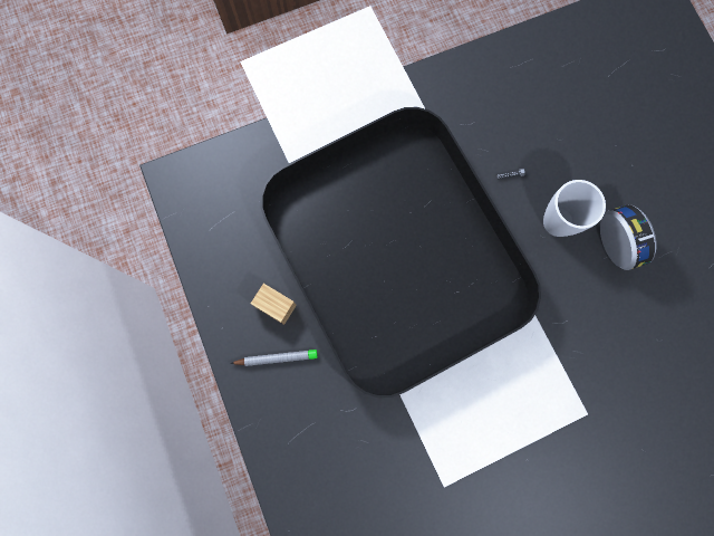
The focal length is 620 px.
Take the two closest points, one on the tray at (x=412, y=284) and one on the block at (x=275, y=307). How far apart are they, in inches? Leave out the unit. 0.6
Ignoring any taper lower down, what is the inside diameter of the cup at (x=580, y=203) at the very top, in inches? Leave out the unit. 2.3
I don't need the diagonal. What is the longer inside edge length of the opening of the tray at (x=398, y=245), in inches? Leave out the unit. 13.4
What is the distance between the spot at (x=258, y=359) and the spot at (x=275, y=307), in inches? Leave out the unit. 3.0
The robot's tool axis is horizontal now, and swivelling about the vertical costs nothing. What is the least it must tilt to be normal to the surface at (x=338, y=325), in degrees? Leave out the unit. 90
